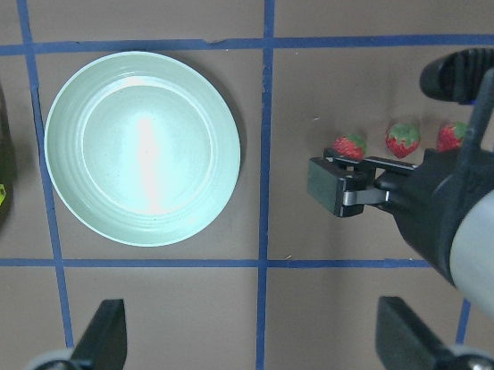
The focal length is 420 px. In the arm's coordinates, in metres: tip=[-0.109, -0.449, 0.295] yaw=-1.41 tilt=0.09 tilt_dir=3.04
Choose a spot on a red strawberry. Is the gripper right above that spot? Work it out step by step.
Red strawberry: pixel (403, 136)
Going straight down, the gripper lands at: (244, 159)
Offset right in the image ≈ 0.154 m
Offset up in the image ≈ 0.026 m
Image right, in the arm's axes = (cos(yaw), sin(yaw)) = (cos(-1.41), sin(-1.41)) = (0.160, -0.987)
Image up, in the arm's axes = (-sin(yaw), cos(yaw)) = (0.987, 0.160)
Move = offset right · image right + offset up · image up = 0.154 · (0.160, -0.987) + 0.026 · (0.987, 0.160) = (0.050, -0.148) m
Goal = tip + move = (-0.109, -0.449) + (0.050, -0.148) = (-0.059, -0.597) m
Distance to move = √(0.050² + (-0.148)²) = 0.156 m
Lined up (within 0.02 m)? 0.156 ≥ 0.02, so no
